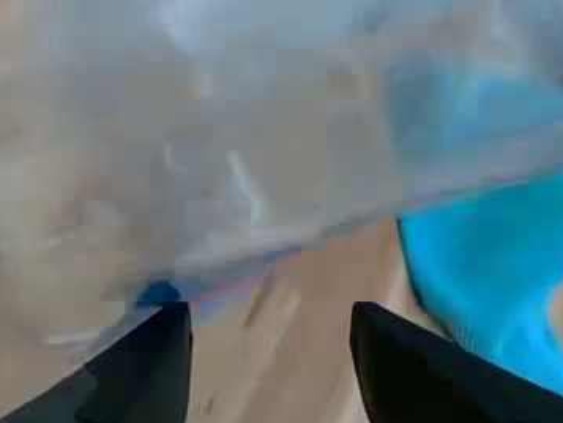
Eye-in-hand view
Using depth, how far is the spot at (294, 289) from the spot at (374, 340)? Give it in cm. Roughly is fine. 11
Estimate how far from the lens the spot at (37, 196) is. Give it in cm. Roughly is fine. 14
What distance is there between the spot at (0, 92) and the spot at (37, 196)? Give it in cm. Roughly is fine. 4
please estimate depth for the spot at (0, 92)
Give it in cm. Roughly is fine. 15
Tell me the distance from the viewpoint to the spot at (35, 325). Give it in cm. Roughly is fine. 13
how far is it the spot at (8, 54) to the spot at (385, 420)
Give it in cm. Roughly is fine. 15
